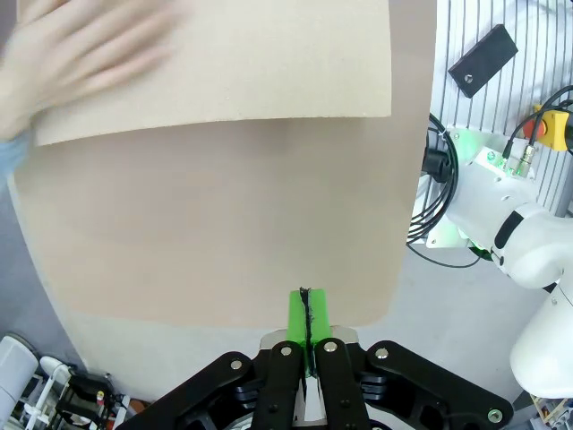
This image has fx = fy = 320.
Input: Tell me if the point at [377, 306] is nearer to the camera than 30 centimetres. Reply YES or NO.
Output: NO
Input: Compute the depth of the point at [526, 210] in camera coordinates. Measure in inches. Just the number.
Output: 14.2
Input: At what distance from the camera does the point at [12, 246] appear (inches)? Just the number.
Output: 58.2
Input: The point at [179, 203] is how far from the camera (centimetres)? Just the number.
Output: 40.5
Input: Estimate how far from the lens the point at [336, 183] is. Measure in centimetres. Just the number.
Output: 39.4
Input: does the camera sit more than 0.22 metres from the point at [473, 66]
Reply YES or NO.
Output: YES
